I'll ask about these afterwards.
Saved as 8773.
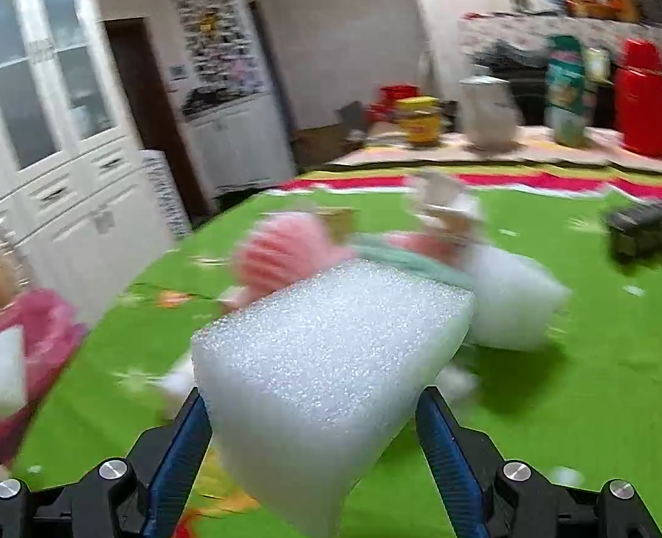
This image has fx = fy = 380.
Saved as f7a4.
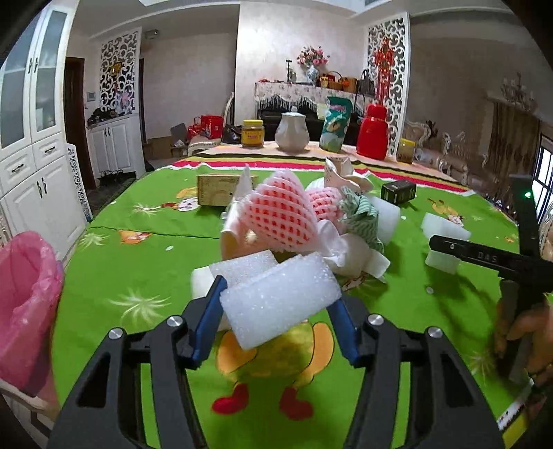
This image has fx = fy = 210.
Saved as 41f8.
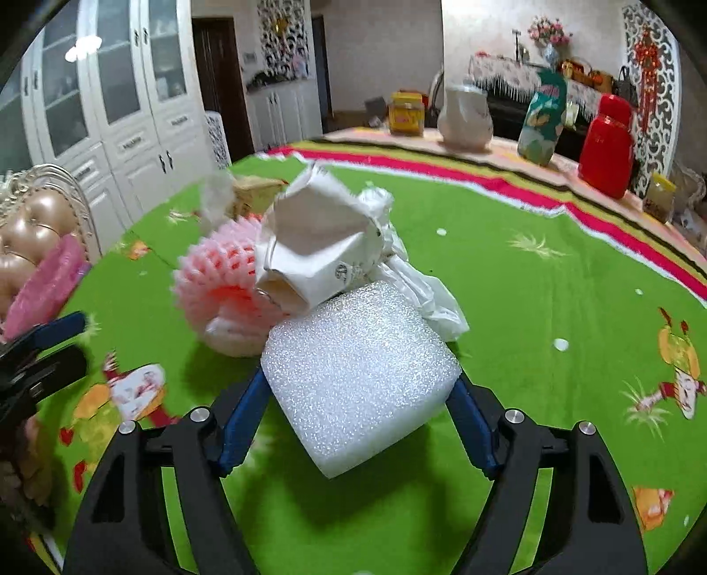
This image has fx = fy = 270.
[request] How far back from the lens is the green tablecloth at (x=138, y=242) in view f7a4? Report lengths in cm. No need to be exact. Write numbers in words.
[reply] twenty-seven centimetres
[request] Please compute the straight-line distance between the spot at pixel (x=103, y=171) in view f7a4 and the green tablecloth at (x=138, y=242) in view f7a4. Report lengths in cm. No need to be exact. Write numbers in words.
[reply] three hundred thirty-one centimetres
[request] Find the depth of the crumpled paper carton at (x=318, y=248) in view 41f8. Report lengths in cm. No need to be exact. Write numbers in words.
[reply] twelve centimetres
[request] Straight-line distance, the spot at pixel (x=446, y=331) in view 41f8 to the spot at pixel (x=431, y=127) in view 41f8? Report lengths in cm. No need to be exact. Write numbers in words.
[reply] two hundred thirty-nine centimetres
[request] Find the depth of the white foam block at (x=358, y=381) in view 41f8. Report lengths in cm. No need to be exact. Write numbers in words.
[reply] nine centimetres
